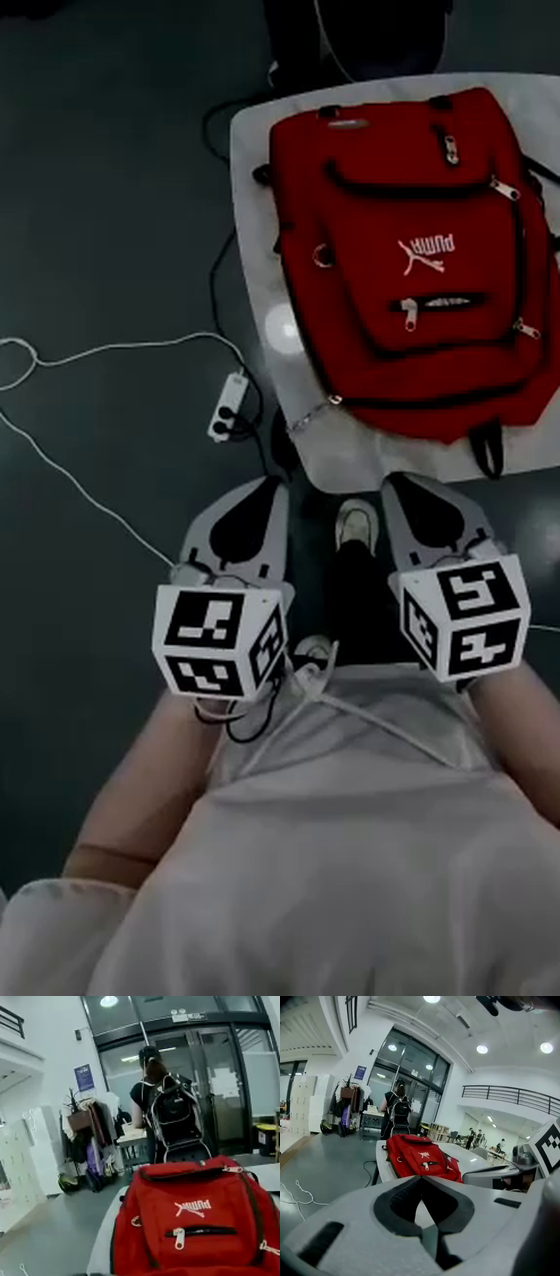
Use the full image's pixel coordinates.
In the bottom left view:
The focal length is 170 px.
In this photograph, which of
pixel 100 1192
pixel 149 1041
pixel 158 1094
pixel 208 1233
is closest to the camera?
pixel 208 1233

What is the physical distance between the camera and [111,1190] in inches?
100.94

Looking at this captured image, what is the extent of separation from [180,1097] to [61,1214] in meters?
2.039

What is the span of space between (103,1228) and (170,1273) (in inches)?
9.65

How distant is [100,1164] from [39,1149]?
1169 mm

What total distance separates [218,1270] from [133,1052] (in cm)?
348.6

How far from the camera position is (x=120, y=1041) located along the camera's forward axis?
3174 mm

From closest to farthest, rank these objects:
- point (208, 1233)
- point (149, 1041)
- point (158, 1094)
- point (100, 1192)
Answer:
1. point (208, 1233)
2. point (158, 1094)
3. point (100, 1192)
4. point (149, 1041)

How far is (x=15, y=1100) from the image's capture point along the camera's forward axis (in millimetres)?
2955

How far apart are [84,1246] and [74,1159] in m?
1.648

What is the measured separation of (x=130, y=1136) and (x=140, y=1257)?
2.185 meters

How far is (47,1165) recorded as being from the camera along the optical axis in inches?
106.28

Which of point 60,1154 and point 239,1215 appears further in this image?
point 60,1154

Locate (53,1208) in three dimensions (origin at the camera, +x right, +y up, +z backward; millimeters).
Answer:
(-1322, -1096, -2257)

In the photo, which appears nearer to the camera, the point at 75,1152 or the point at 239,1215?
the point at 239,1215

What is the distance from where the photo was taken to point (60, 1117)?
269.0 cm

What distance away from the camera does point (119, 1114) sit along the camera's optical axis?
2889 mm

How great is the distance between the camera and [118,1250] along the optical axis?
28.0 cm

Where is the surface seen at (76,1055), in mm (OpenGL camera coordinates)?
(-1028, 1477, -2936)

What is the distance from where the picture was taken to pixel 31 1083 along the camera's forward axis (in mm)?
2946

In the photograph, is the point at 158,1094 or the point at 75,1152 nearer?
the point at 158,1094

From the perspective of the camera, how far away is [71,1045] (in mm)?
2923

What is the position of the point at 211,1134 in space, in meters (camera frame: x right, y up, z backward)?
(1.345, 0.060, -3.370)
